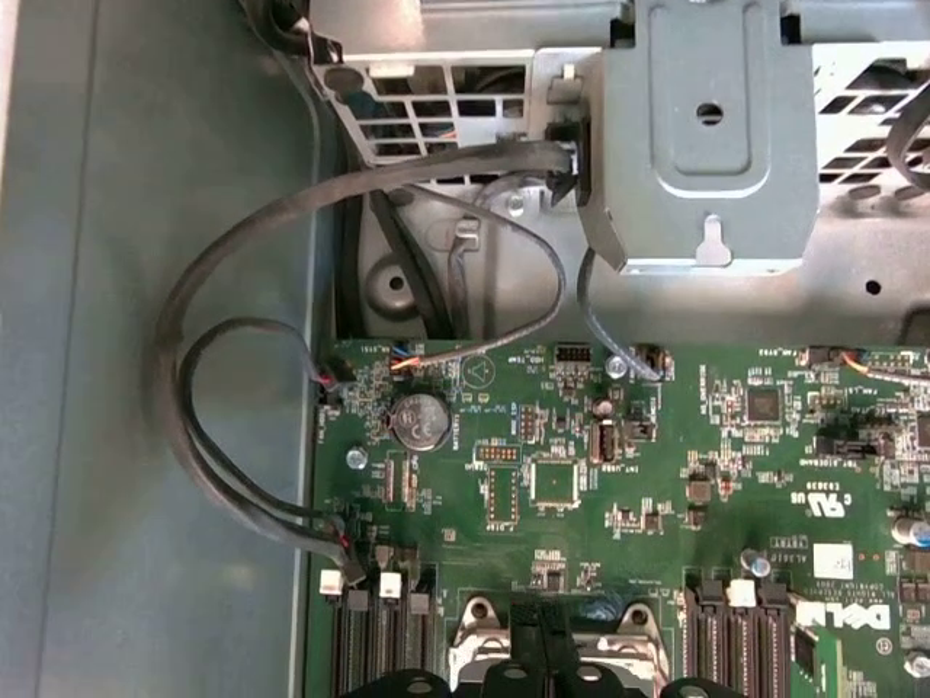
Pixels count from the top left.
<question>Order the metal drive cage and the board by distance to the camera: which is closest?
1: the board
2: the metal drive cage</question>
<answer>2</answer>
<question>I'd like the distance from the camera to the silvery cover.
1: 5.2 cm
2: 12.7 cm
3: 8.1 cm
4: 19.9 cm</question>
<answer>4</answer>
<question>Find the true width of the round battery.</question>
<answer>2.2 cm</answer>
